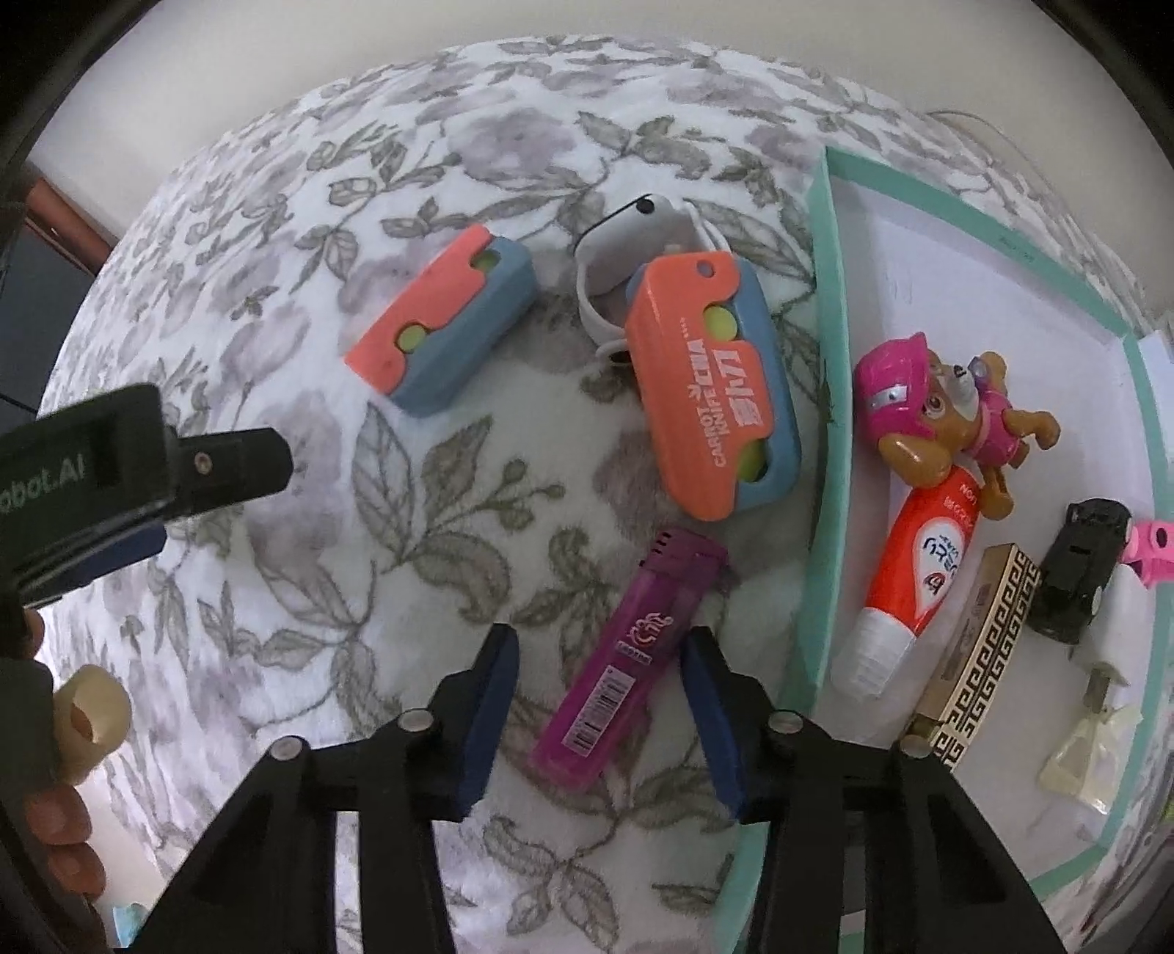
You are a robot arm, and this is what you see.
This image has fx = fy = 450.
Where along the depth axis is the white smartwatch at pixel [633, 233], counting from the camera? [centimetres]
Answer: 12.0 centimetres
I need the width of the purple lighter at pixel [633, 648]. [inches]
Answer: 0.8 inches
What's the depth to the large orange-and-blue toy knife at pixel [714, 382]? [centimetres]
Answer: 10.7 centimetres
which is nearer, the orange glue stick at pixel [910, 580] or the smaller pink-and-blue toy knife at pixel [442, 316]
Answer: the orange glue stick
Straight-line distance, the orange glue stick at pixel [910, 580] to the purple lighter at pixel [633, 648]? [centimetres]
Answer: 7.9 centimetres
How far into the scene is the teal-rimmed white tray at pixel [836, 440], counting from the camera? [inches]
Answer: 4.2 inches
